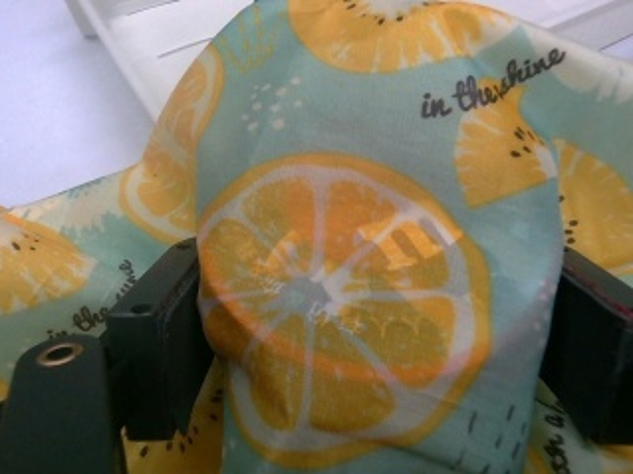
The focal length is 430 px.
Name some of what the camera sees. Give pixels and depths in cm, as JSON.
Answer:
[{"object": "cloth", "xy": [379, 248], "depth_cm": 7.0}]

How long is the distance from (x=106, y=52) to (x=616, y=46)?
30.1cm

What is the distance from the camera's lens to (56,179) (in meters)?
0.19

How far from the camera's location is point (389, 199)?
72 millimetres

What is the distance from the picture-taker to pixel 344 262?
70 mm

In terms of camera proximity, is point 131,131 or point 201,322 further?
point 131,131

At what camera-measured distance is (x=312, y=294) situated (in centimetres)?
6.8

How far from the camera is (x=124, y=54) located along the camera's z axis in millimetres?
243

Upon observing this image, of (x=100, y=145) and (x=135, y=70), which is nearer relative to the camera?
(x=100, y=145)

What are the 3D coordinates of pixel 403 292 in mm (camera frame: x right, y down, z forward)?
(14, 9, 67)

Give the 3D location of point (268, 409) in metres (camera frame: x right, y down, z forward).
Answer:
(-0.007, 0.027, 0.066)

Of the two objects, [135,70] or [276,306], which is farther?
[135,70]

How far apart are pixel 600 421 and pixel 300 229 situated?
0.06 meters

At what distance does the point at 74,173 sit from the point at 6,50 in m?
0.12

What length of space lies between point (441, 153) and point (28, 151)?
206 millimetres

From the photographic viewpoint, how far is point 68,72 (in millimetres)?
238

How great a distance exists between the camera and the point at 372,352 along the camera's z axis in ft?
0.21

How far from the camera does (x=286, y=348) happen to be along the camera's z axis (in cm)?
6.6
